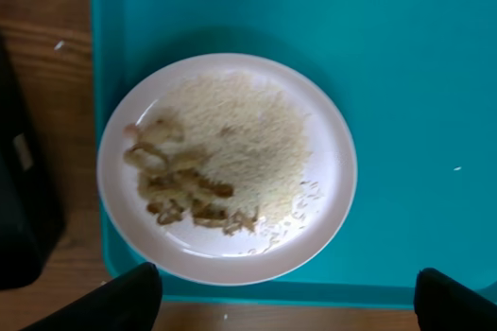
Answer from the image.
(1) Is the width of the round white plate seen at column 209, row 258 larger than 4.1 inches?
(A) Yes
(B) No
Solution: (A) Yes
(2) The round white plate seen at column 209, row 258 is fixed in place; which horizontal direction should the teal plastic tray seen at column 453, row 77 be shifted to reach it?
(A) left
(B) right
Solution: (A) left
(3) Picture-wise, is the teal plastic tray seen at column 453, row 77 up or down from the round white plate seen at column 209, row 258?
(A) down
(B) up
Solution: (B) up
